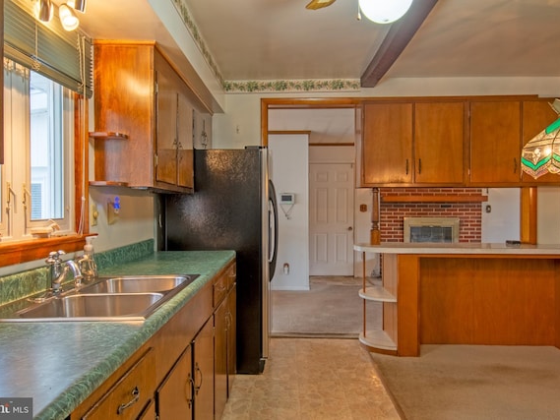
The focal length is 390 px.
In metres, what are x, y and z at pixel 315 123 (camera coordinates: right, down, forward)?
(0.50, -1.22, 5.47)

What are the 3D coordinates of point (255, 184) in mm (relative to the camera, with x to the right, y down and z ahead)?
(-182, -189, 2857)

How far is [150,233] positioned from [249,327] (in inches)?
38.8

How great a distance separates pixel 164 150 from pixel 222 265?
0.74 metres

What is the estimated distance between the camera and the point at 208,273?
1904 mm

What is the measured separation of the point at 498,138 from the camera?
3532 mm

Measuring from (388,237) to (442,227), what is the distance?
2.61ft

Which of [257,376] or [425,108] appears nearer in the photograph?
[257,376]

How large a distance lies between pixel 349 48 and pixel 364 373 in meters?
2.43

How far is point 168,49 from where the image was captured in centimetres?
219

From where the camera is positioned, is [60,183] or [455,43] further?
[455,43]

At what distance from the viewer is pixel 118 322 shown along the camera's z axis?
115 cm

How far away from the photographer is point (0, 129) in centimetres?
100

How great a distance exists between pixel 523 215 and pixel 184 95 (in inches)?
130

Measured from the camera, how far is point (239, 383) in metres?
2.70

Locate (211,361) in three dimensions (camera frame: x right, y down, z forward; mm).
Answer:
(-347, 764, 1951)

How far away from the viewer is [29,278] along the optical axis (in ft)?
4.87

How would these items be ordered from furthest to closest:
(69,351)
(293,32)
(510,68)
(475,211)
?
(475,211) → (510,68) → (293,32) → (69,351)

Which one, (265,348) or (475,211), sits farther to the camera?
(475,211)

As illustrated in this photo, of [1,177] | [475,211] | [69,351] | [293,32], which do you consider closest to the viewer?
[69,351]

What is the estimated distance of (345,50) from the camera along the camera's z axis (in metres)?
2.97

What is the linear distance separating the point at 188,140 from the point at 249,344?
5.07ft

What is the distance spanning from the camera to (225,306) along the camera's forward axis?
236 centimetres
